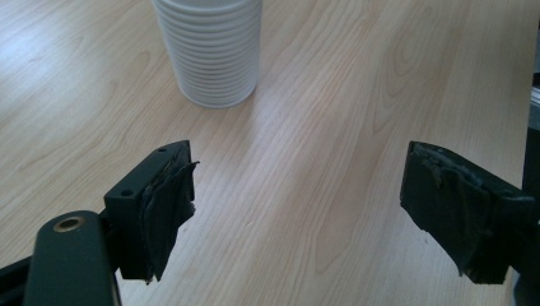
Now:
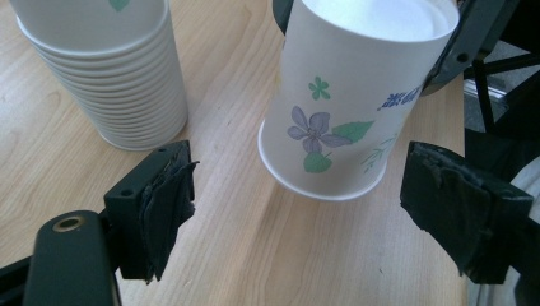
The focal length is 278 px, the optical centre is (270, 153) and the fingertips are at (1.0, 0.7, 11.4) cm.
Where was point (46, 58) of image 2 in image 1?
[156, 6]
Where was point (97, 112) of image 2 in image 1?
[184, 64]
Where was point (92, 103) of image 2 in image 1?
[182, 55]
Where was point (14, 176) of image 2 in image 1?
[112, 118]
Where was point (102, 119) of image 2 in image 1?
[187, 71]
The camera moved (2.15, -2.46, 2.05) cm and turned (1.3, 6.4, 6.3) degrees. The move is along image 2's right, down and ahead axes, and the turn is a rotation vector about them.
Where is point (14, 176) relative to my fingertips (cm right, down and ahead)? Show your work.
In image 1: (112, 118)
Lens distortion: small
Corrected for the turn = (112, 118) rotated by (-1.3, -6.4, -6.3) degrees = (66, 143)
Parallax in x = 66 − 14 = 52 px
Pixels from centre = 66 − 270 = -204 px
Depth = (focal length × move right − pixels from centre × move ahead) ÷ parallax = (278 × 2.15 − (-204) × 2.05) ÷ 52 = (597.7 − (-418.2)) ÷ 52 = 1015.9 ÷ 52 = 19.5 cm
Right of the camera ≈ -18.1 cm
Down from the camera ≈ 1.7 cm
From the fingertips = (right, down, depth) − fingertips = (-18.1, 1.7, 19.5) − (1.0, 0.7, 11.4) = (-19.1, 1.0, 8.1) cm
If I closed now, would that point be between the fingertips? no
